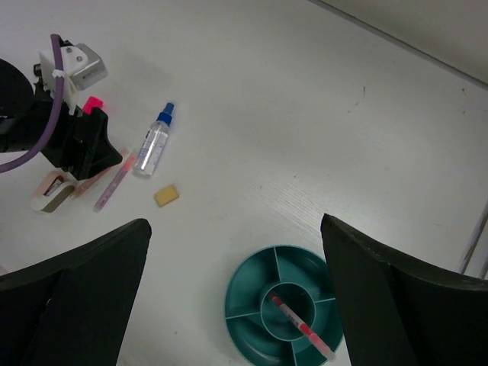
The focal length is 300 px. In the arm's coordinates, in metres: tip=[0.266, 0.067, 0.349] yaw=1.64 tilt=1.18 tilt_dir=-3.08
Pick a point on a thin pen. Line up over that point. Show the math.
Thin pen: pixel (305, 328)
Spot straight below the gripper: (242, 262)
Error right in the image: about 0.068 m
Error up in the image: about -0.076 m
Image right, in the arm's axes = (cos(yaw), sin(yaw)) = (cos(1.64), sin(1.64)) = (-0.069, 0.998)
Image up, in the arm's axes = (-sin(yaw), cos(yaw)) = (-0.998, -0.069)
Move = error right * image right + error up * image up = 0.068 * (-0.069, 0.998) + (-0.076) * (-0.998, -0.069) = (0.071, 0.073) m
New position = tip + move = (0.266, 0.067) + (0.071, 0.073) = (0.337, 0.140) m
Distance to move = sqrt(0.071^2 + 0.073^2) = 0.102 m
Already lined up (within 0.02 m)? 0.102 >= 0.02, so no
